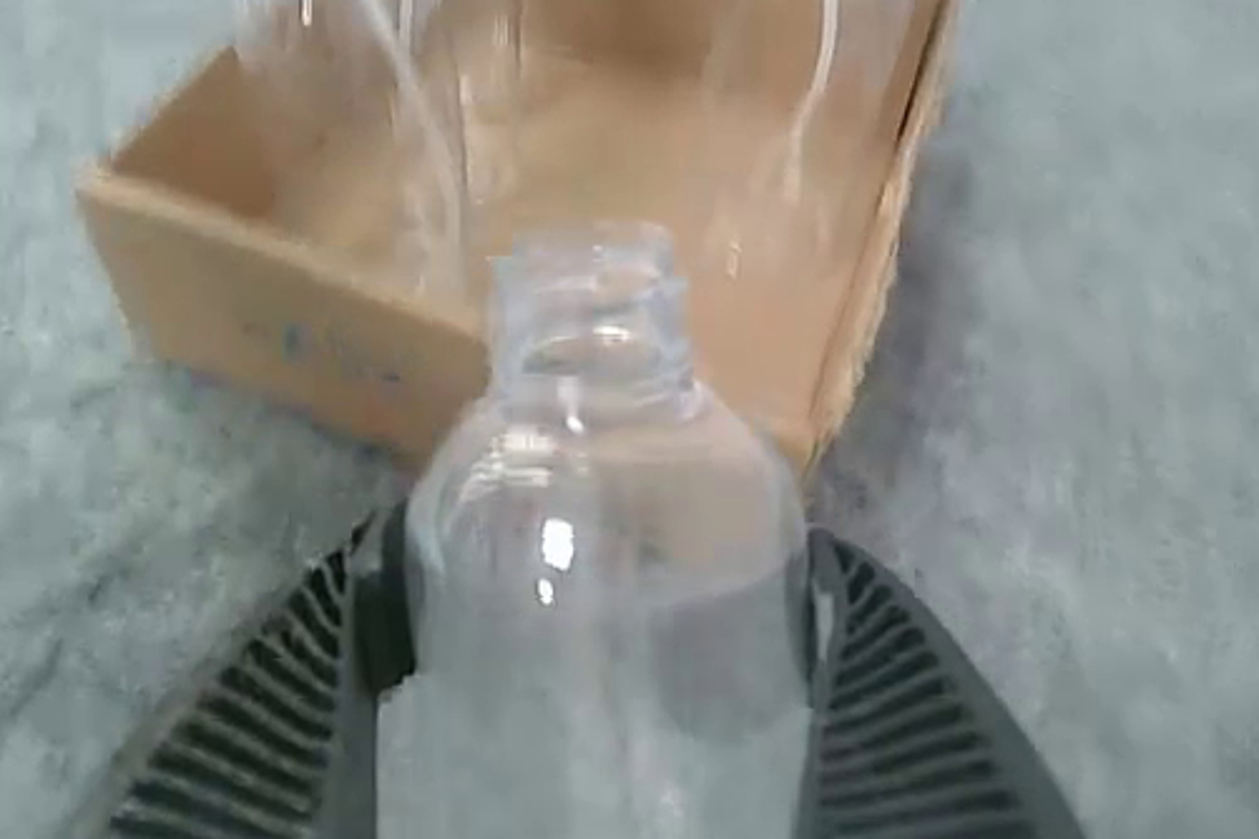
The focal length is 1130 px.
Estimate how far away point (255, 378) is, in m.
0.254
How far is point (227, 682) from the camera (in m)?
0.100
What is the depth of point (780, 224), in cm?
30.3
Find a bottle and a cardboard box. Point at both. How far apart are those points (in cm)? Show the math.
Bottle: at (596, 727), depth ≈ 12.3 cm
Cardboard box: at (245, 292), depth ≈ 23.3 cm
Difference in the image plane ≈ 9.0 cm
Depth difference = 23.3 − 12.3 = 11.0 cm
Total distance = √(difference in the image plane² + depth difference²) = √(9.0² + 11.0²) = 14.2 cm
